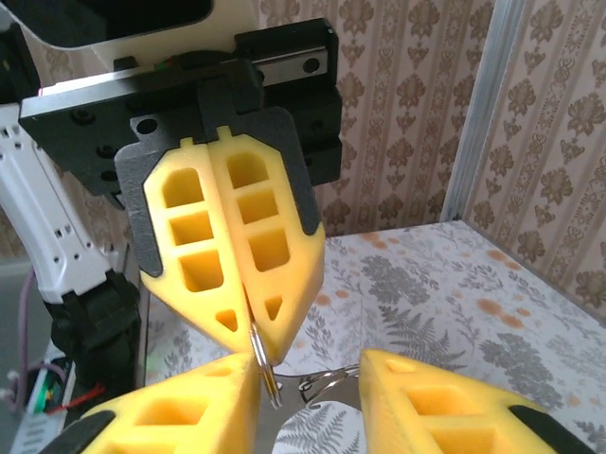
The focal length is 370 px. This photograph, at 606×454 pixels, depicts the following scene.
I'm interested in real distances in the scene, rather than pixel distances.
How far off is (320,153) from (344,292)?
20.31 inches

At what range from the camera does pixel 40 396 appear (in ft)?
1.471

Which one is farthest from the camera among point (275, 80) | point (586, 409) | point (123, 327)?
point (586, 409)

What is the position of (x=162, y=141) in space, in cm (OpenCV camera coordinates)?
(-4.1, -2.5, 10.7)

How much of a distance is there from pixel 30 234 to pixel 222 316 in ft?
1.206

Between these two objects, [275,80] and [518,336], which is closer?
[275,80]

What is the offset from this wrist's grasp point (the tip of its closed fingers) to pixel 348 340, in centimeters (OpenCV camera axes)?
(6.3, 13.3, 45.8)

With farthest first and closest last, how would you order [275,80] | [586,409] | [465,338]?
1. [465,338]
2. [586,409]
3. [275,80]

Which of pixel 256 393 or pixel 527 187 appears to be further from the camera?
pixel 527 187

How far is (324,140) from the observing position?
0.153 metres

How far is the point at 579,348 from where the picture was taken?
0.555m

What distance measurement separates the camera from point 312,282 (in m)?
0.105

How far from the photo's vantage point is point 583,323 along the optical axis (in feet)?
1.979

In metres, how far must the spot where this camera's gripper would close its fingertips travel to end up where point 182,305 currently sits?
0.037

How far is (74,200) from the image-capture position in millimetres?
671

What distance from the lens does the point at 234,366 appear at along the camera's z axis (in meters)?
0.080

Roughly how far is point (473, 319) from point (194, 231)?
0.601 meters

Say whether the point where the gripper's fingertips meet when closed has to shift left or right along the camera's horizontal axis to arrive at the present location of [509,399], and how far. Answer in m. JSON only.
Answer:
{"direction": "right", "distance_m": 0.035}

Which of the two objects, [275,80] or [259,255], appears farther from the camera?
[275,80]

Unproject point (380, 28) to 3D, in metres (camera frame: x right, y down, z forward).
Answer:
(0.140, -0.372, 0.689)

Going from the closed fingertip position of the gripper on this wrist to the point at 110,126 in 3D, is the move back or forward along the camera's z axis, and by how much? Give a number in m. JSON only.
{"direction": "forward", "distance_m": 0.022}

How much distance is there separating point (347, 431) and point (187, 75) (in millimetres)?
433

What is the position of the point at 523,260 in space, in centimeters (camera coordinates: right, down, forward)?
(46.1, 7.2, 77.7)

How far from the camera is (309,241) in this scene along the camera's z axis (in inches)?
4.03

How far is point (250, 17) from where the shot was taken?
0.118m

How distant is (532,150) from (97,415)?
0.859 meters

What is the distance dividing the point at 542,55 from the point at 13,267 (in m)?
1.052
